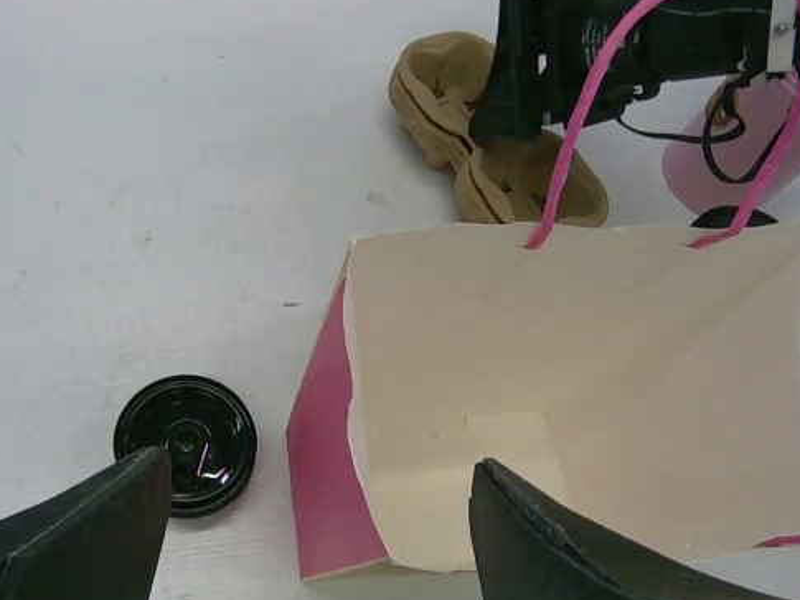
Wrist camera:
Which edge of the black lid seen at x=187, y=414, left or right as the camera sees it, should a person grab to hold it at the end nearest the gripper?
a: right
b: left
a
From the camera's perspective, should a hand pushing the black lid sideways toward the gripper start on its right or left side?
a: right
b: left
b
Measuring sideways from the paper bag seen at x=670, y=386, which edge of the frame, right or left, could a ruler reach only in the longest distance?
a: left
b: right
a
